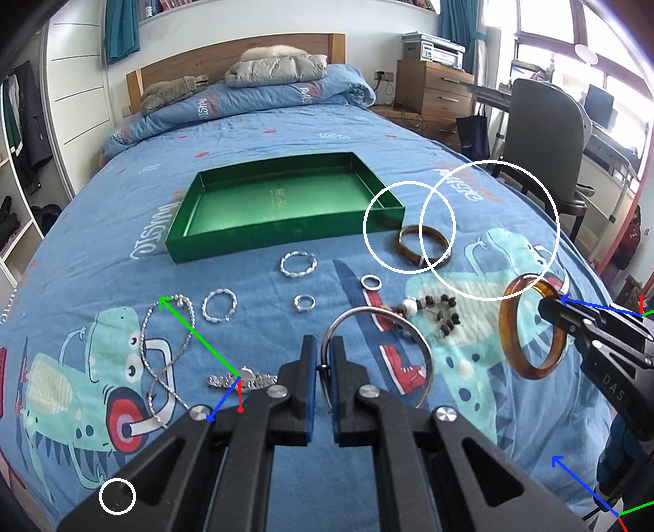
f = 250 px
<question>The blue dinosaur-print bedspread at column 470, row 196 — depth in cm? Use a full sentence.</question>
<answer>In camera coordinates, the blue dinosaur-print bedspread at column 470, row 196 has a depth of 39.7 centimetres.</answer>
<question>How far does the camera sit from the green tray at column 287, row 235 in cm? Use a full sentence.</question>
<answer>The green tray at column 287, row 235 is at a depth of 28.8 centimetres.</answer>
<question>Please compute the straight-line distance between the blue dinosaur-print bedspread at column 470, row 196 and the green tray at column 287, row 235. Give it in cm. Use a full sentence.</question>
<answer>The direct distance between the blue dinosaur-print bedspread at column 470, row 196 and the green tray at column 287, row 235 works out to 35.2 centimetres.</answer>
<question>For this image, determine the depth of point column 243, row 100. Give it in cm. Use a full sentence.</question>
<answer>Relative to the camera, point column 243, row 100 sits at a depth of 100.4 centimetres.</answer>
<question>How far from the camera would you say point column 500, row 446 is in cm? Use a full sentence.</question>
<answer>The image puts point column 500, row 446 at a depth of 14.3 centimetres.</answer>
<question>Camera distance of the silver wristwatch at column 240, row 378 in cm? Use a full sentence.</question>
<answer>The image puts the silver wristwatch at column 240, row 378 at a depth of 19.1 centimetres.</answer>
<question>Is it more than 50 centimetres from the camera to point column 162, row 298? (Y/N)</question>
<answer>N</answer>
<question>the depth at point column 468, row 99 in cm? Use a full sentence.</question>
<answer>In camera coordinates, point column 468, row 99 has a depth of 132.8 centimetres.</answer>
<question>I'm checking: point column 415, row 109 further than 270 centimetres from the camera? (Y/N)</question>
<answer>N</answer>
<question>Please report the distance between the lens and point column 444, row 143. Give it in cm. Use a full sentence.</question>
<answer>Looking through the camera, point column 444, row 143 is about 158.0 centimetres away.</answer>
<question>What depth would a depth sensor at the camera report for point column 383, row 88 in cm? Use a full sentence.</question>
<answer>From the lens, point column 383, row 88 is about 153.2 centimetres away.</answer>
